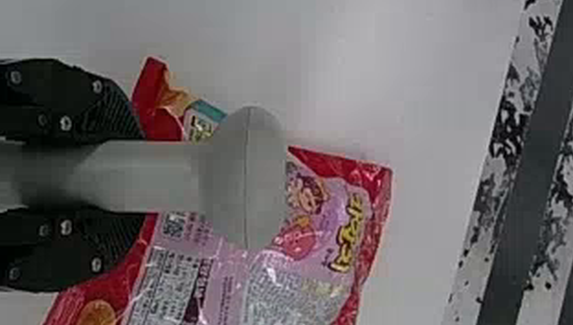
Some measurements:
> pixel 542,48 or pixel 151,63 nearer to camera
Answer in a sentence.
Of pixel 542,48 and pixel 151,63, the one in front from the camera's view is pixel 151,63.
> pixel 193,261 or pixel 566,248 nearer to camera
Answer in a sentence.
Of pixel 193,261 and pixel 566,248, the one in front from the camera's view is pixel 193,261.
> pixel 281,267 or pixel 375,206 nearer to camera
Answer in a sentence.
Of pixel 281,267 and pixel 375,206, the one in front from the camera's view is pixel 281,267.
